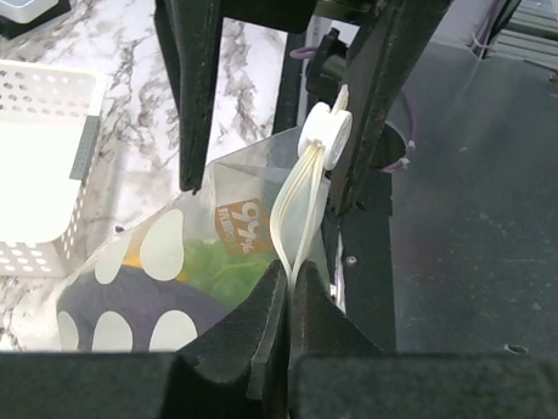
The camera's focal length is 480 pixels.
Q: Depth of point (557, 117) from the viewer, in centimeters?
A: 72.2
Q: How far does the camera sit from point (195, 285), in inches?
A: 7.4
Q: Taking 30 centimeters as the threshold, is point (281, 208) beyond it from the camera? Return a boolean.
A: False
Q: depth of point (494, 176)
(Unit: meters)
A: 0.630
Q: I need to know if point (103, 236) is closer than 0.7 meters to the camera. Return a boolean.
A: True
